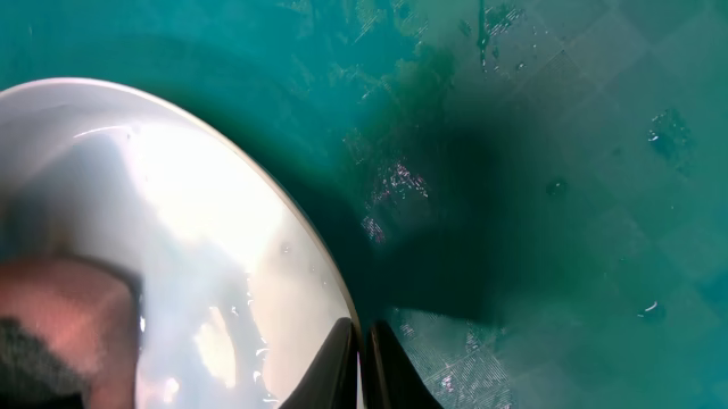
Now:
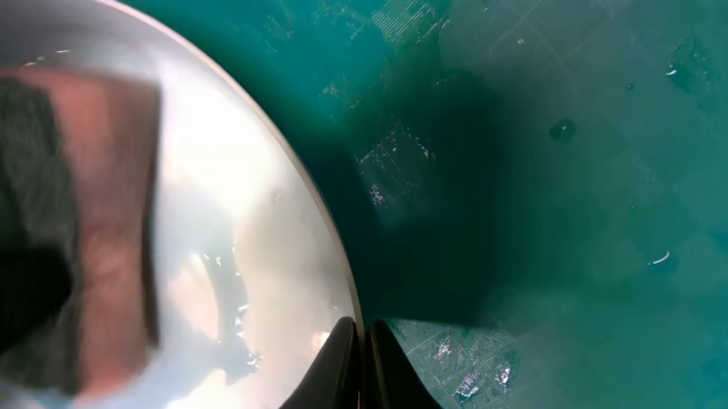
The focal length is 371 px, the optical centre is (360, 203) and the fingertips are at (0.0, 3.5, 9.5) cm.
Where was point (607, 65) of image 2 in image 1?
[596, 130]
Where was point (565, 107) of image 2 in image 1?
[559, 166]
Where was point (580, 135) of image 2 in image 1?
[573, 192]
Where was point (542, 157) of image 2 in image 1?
[537, 209]
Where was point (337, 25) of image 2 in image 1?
[350, 86]
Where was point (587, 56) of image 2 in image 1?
[578, 121]
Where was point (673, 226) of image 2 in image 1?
[660, 278]
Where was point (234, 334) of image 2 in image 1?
[251, 377]
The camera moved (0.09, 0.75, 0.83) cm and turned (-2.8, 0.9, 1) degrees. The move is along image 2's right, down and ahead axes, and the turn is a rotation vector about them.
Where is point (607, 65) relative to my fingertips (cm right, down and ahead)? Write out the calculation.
Same point in image 1: (596, 130)
Lens distortion: small
Without the rotation = (596, 130) rotated by (2.8, -0.9, -1) degrees = (589, 108)
Disparity in y = 108 - 65 = 43 px
Pixels from centre = 108 - 203 = -95 px
Depth = (focal length · move down - pixels from centre · move ahead) / disparity = (371 · 0.75 - (-95) · 0.83) / 43 = (278.25 - (-78.85)) / 43 = 357.1 / 43 = 8.3 cm
Right of the camera = (x - centre x) · depth / focal length = (607 - 360) · 8.3 / 371 = 5.5 cm
Down from the camera = (y - centre y) · depth / focal length = (65 - 203) · 8.3 / 371 = -3.1 cm
Offset = (right, down, depth) - fingertips = (5.5, -3.1, 8.3) - (0.0, 3.5, 9.5) = (5.5, -6.6, -1.2) cm
Between the fingers? no
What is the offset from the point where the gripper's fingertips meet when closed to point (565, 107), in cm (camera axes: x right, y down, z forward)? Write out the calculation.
Same point in image 1: (559, 166)
Lens distortion: small
Without the rotation = (559, 166) rotated by (2.8, -0.9, -1) degrees = (552, 145)
Disparity in y = 145 - 107 = 38 px
Pixels from centre = 145 - 203 = -58 px
Depth = (focal length · move down - pixels from centre · move ahead) / disparity = (371 · 0.75 - (-58) · 0.83) / 38 = (278.25 - (-48.14)) / 38 = 326.39 / 38 = 8.6 cm
Right of the camera = (x - centre x) · depth / focal length = (565 - 360) · 8.6 / 371 = 4.8 cm
Down from the camera = (y - centre y) · depth / focal length = (107 - 203) · 8.6 / 371 = -2.2 cm
Offset = (right, down, depth) - fingertips = (4.8, -2.2, 8.6) - (0.0, 3.5, 9.5) = (4.8, -5.7, -0.9) cm
Between the fingers? no
